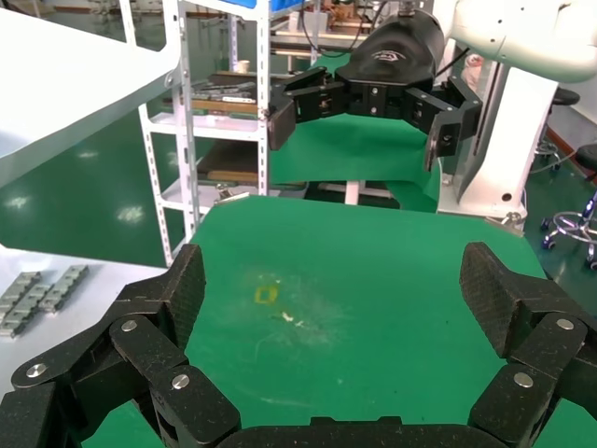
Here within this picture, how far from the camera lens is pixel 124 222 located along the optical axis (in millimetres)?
2142

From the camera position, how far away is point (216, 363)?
18.84 inches

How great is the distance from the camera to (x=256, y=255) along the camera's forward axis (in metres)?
0.654

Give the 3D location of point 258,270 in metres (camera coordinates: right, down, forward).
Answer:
(-0.061, 0.071, 0.625)

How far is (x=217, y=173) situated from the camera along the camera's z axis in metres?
1.671

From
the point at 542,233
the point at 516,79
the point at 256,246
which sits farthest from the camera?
the point at 542,233

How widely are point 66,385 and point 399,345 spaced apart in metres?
0.475

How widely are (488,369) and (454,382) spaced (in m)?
0.054

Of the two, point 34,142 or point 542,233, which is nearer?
point 34,142

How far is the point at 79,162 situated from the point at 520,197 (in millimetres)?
2608

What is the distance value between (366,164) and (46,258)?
0.969 meters

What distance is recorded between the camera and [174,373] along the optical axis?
89mm

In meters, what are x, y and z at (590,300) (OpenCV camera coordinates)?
(1.332, 0.347, 1.814)

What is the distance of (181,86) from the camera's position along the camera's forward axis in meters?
0.562

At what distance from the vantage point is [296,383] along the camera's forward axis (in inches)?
18.16

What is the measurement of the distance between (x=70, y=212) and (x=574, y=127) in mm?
3503

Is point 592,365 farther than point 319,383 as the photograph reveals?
No

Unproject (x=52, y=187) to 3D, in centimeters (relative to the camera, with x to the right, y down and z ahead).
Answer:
(-145.4, -21.7, 240.3)

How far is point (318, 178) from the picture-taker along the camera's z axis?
1423mm

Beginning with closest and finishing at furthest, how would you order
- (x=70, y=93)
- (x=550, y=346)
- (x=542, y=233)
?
1. (x=550, y=346)
2. (x=70, y=93)
3. (x=542, y=233)

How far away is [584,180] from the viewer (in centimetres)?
281.9

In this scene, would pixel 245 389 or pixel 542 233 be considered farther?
pixel 542 233

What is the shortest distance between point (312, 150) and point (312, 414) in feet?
3.433
